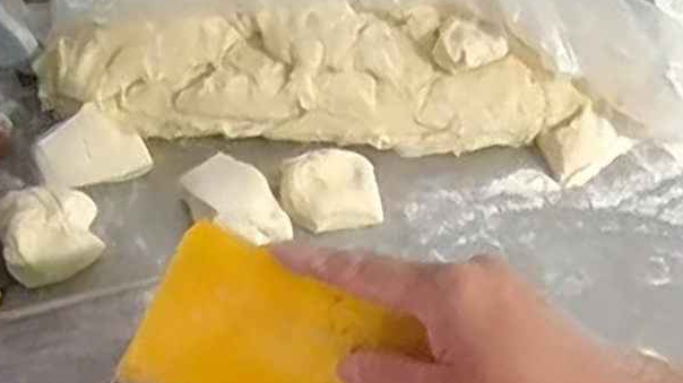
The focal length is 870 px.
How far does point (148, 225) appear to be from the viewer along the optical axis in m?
0.734

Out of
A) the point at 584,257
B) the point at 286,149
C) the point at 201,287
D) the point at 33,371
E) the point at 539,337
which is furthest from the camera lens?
the point at 286,149

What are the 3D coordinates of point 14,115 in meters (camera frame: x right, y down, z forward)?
(-0.309, -0.071, 0.817)

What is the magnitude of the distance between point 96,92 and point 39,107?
8.6 centimetres

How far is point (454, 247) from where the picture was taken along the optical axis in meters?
0.730

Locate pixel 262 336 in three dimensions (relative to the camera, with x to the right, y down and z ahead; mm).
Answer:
(-35, 64, 385)

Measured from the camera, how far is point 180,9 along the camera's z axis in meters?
0.794

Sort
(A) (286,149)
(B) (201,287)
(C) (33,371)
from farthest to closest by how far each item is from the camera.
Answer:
(A) (286,149) > (C) (33,371) > (B) (201,287)

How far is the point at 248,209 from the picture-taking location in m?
0.709

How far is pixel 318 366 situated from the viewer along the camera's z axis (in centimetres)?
38.4

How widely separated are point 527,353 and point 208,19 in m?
0.542

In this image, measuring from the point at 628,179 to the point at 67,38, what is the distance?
1.711 ft

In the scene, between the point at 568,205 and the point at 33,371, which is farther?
the point at 568,205

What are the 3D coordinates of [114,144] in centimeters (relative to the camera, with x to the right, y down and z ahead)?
(-19.5, -4.1, 74.8)

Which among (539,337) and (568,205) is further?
(568,205)

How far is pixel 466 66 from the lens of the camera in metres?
0.764

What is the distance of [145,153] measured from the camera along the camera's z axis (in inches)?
29.89

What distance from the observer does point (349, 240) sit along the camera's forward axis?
28.61 inches

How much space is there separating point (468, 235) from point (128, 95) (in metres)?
0.323

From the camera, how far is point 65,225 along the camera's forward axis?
69.5 centimetres

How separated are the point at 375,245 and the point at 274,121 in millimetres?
150
